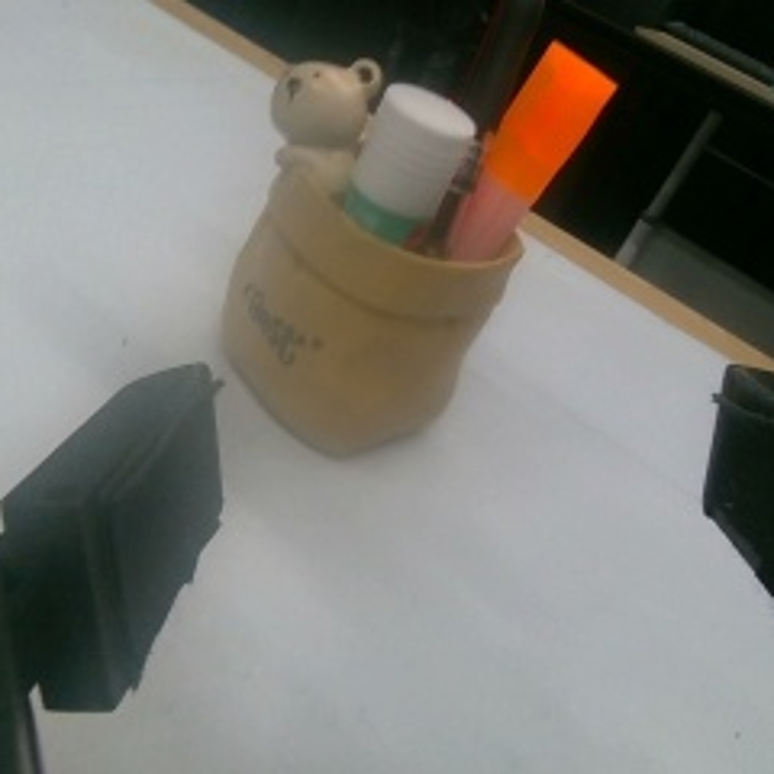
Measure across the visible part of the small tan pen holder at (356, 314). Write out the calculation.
Actual size ≈ 7.7 cm
Opposite edges: (239, 254), (458, 364)
Apparent size = √((458 - 239)² + (364 - 254)²) = 245 px
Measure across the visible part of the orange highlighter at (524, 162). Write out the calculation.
Actual size ≈ 2.2 cm
Opposite edges: (488, 140), (551, 180)
Apparent size = √((551 - 488)² + (180 - 140)²) = 75 px
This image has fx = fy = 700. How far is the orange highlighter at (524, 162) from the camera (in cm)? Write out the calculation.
Distance = focal length × actual size / apparent size = 700 × 2.2 / 75 = 20.5 cm
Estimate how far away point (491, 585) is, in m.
0.21
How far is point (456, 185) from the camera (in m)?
0.20
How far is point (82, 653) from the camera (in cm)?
6.6
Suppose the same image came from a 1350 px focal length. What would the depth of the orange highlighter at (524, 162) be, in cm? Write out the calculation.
Distance = focal length × actual size / apparent size = 1350 × 2.2 / 75 = 39.6 cm
